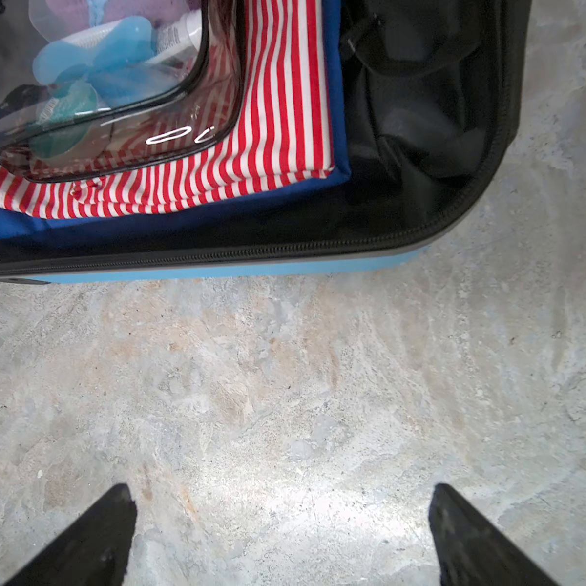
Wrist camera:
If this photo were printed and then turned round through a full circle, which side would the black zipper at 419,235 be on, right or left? right
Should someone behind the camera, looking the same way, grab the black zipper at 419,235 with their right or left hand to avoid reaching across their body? right
